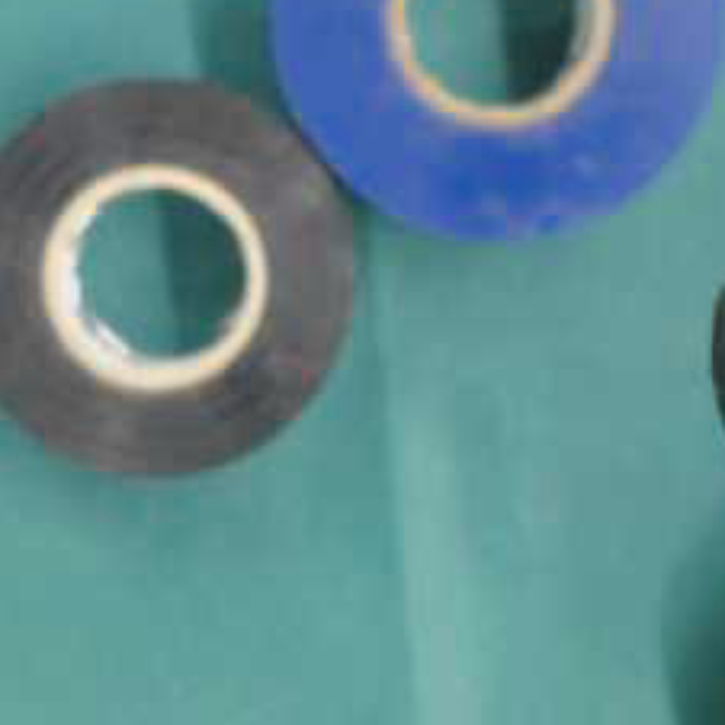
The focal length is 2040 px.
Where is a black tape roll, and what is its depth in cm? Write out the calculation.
Location: (129, 412)
Opposite edges: (157, 81), (157, 473)
Apparent size = 473 - 81 = 392 px
Physical size ≈ 6.6 cm
Distance from the camera = focal length * physical size / apparent size = 2040 * 6.6 / 392 = 34.3 cm
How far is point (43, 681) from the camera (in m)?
0.37
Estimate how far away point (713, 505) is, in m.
0.37
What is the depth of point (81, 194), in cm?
34.3
